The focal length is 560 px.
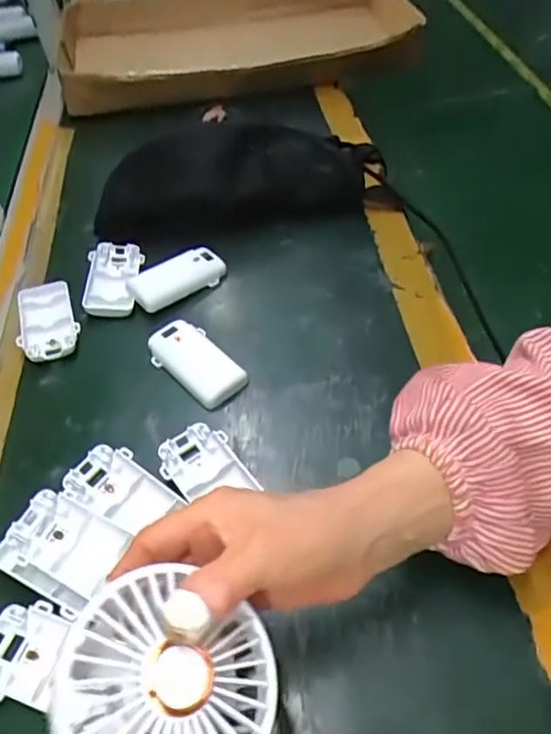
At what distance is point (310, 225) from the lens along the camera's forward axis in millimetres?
591

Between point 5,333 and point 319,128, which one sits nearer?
point 5,333

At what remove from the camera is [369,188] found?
613mm

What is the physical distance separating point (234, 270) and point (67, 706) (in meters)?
0.422

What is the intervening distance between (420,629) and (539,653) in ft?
0.216

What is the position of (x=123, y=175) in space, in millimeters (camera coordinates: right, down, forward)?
(-158, -199, 584)

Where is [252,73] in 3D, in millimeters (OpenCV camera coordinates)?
(-33, -421, 804)

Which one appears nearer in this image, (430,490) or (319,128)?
(430,490)

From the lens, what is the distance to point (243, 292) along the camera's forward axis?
0.529 metres

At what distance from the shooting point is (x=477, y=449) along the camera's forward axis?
289 millimetres

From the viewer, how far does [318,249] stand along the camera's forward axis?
56.1cm

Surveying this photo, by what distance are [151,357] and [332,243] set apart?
0.219 m

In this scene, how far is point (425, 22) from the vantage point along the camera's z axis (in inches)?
35.85

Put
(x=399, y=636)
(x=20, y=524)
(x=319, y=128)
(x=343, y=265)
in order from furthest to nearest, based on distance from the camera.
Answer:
(x=319, y=128) > (x=343, y=265) > (x=20, y=524) > (x=399, y=636)

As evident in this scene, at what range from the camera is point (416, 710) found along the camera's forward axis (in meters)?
0.305

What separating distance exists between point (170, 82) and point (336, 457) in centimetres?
60.9

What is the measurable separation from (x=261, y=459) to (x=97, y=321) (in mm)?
217

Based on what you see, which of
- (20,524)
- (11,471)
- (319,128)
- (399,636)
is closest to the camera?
(399,636)

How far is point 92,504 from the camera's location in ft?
1.298

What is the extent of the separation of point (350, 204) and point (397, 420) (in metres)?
0.351

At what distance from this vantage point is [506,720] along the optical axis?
29.9 centimetres

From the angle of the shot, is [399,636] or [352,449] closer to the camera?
[399,636]

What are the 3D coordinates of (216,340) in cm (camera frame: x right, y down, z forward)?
(-5.1, -2.3, 49.0)
